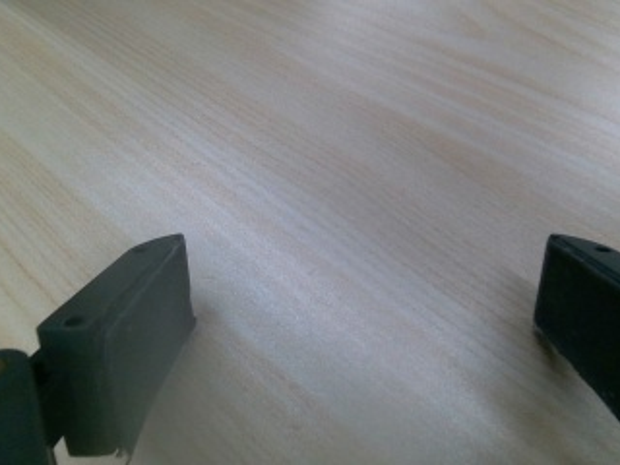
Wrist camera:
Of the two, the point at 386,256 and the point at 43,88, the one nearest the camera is the point at 386,256.
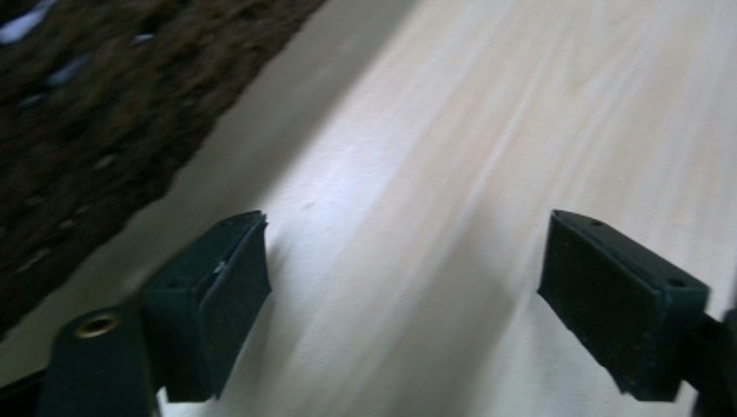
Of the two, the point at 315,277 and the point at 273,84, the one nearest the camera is the point at 315,277.
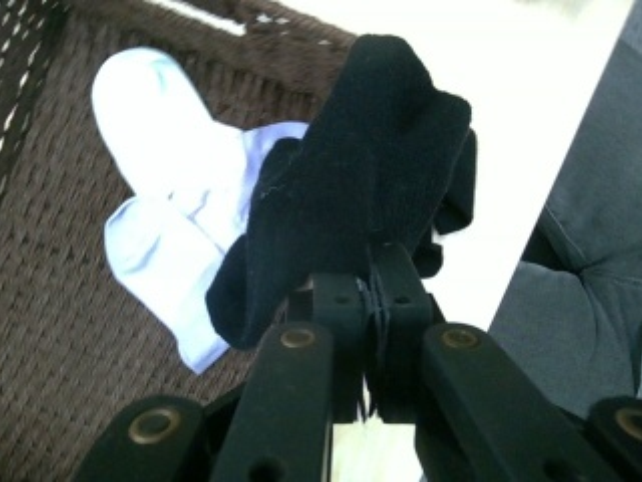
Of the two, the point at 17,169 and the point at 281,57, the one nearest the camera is the point at 281,57.
